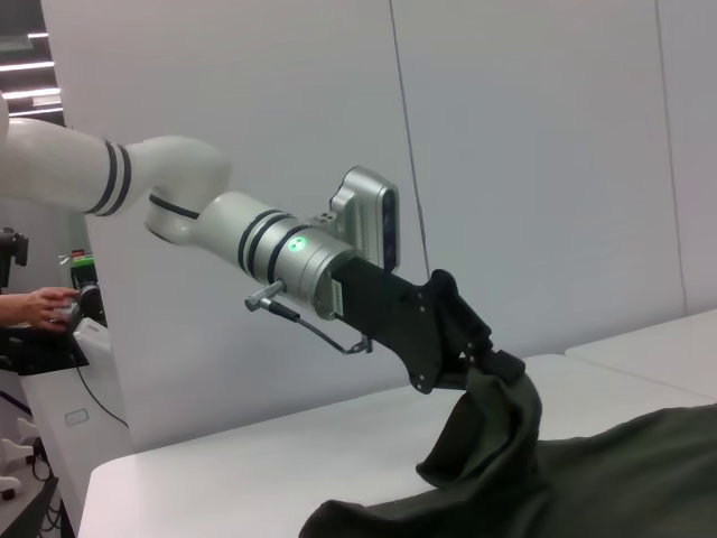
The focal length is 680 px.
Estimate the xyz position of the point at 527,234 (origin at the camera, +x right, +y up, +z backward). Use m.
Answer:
(0.223, 0.052, -0.939)

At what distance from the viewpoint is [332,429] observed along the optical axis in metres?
0.759

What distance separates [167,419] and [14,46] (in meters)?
5.538

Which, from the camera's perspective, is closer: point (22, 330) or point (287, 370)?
point (287, 370)

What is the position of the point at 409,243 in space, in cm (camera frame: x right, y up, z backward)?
(5.8, 3.7, -88.9)

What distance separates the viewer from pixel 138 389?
0.806 m

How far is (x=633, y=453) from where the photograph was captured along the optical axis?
0.546 metres

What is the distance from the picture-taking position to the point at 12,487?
9.329ft

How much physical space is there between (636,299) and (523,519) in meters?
0.627

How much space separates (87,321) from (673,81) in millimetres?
1443

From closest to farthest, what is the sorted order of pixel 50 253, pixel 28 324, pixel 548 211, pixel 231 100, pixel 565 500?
1. pixel 565 500
2. pixel 231 100
3. pixel 548 211
4. pixel 28 324
5. pixel 50 253

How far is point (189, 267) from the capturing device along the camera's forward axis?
2.659ft

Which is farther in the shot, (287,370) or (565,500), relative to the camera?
(287,370)

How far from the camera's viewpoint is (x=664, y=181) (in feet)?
3.276

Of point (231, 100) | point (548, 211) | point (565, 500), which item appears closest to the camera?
point (565, 500)

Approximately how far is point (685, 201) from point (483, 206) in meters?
0.326

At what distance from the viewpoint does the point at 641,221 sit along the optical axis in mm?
992

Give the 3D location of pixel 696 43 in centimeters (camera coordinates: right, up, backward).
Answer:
(47.9, 33.2, -99.3)

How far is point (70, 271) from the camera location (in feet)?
18.022

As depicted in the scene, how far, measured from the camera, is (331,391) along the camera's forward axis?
873 millimetres

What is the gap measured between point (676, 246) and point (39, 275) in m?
4.642

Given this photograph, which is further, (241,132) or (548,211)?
(548,211)

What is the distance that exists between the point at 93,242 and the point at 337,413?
34.5 centimetres
